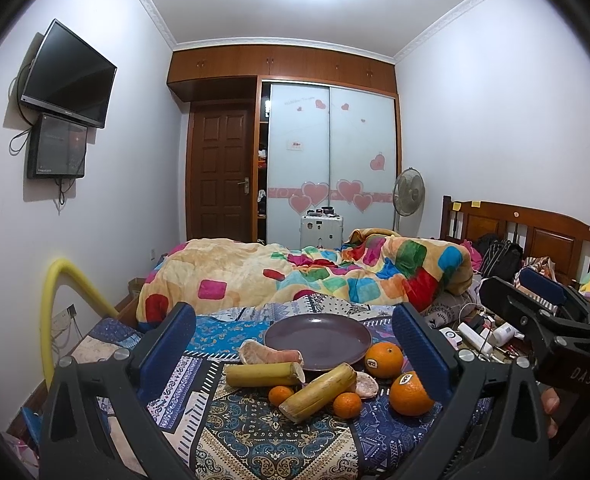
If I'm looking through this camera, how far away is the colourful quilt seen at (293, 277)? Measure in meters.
0.771 m

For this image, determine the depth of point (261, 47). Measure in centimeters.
186.5 cm

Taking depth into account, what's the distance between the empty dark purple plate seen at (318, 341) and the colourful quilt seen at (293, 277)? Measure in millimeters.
371 mm

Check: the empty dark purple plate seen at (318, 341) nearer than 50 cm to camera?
yes

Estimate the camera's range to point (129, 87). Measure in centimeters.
119.1 cm

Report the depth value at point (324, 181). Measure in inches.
89.0 in

